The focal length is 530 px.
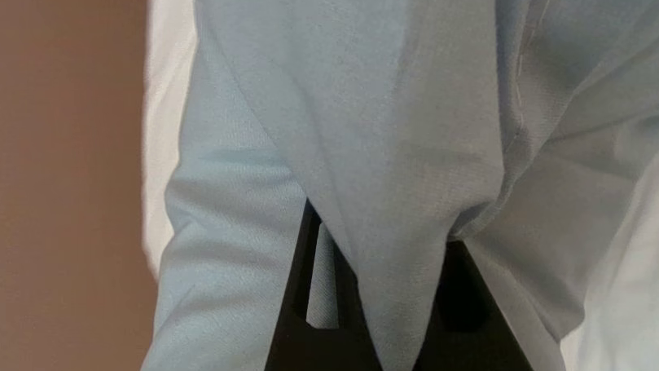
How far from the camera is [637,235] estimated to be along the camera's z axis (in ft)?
1.139

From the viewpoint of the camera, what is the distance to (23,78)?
3.133 ft

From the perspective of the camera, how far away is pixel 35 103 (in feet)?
3.132

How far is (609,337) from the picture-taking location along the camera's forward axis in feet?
1.172

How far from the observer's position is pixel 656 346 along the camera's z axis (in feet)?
1.109

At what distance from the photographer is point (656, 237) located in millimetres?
339

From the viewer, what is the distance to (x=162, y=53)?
75.8cm

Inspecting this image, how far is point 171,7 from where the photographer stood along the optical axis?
74.6 cm
